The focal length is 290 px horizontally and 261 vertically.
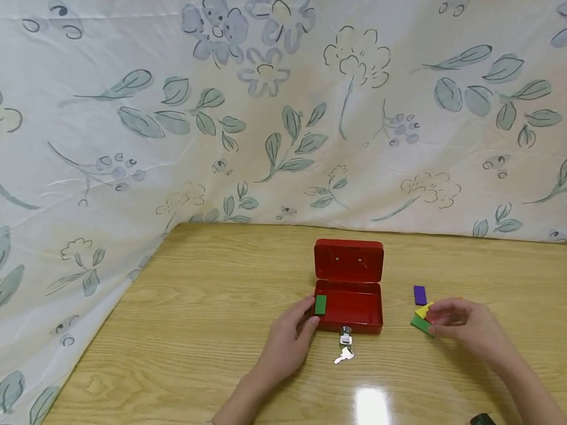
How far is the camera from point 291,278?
612 millimetres

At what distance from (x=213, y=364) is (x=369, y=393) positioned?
256mm

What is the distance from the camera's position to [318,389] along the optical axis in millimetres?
434

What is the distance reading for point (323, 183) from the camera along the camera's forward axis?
65.8cm

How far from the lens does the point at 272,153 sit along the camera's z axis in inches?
25.46

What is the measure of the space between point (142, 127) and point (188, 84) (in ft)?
0.37

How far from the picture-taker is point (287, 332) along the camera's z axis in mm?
438

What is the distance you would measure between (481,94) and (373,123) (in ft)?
0.64

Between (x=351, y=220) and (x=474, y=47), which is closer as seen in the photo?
(x=474, y=47)

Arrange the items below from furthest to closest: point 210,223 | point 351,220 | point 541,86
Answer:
point 210,223
point 351,220
point 541,86

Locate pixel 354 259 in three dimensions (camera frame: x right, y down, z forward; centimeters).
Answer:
(13.3, 9.9, 53.0)

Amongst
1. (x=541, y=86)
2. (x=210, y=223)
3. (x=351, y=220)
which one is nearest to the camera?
(x=541, y=86)

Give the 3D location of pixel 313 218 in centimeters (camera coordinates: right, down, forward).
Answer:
(7.9, 1.7, 73.2)

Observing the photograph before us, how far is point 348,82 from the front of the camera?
50.8 centimetres

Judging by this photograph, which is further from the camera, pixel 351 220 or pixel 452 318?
pixel 351 220

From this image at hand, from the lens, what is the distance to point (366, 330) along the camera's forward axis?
49.2 centimetres

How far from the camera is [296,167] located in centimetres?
63.2

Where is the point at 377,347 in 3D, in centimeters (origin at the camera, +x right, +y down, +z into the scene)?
(16.1, 25.5, 47.4)

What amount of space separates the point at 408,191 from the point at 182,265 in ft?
1.80

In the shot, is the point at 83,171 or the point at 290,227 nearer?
the point at 83,171

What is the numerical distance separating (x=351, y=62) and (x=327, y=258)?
395 millimetres

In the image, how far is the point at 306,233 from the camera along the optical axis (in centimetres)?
72.9

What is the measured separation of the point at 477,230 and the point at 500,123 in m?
0.27
